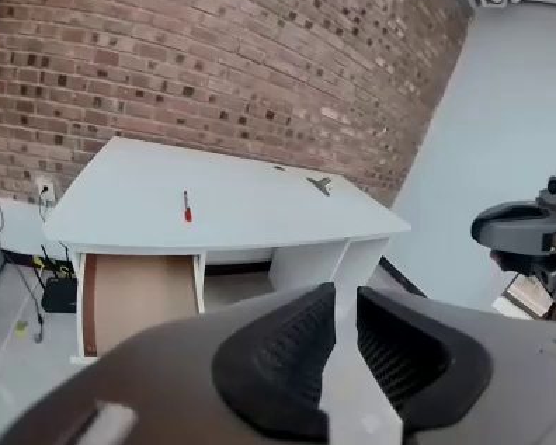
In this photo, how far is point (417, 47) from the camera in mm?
889

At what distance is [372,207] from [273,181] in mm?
499

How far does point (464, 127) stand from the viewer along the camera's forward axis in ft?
3.57

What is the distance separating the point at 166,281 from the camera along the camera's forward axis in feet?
2.06

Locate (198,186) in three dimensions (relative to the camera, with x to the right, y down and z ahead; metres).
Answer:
(-0.252, -0.108, 0.679)

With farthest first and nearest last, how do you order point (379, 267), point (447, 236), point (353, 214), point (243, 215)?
point (379, 267) → point (447, 236) → point (353, 214) → point (243, 215)

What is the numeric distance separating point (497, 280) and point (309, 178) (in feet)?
4.76

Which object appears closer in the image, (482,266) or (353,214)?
(353,214)

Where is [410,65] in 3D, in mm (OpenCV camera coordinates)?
(824, -1039, 968)

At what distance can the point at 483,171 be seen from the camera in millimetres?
1004

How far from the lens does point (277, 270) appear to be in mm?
1342

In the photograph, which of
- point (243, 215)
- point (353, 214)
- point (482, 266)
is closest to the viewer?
point (243, 215)

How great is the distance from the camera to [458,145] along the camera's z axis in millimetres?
1152

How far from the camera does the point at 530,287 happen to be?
823 mm

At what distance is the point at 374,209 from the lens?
94.0cm

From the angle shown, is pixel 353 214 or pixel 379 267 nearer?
pixel 353 214

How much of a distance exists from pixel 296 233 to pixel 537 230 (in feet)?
1.76

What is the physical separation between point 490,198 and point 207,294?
1917 millimetres

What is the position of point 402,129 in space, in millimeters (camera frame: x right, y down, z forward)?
(888, -674, 1268)

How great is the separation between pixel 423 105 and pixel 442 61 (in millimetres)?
422

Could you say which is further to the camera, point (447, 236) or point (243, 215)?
point (447, 236)

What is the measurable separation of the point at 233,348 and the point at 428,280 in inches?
73.93

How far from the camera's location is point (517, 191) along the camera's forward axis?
0.81 m
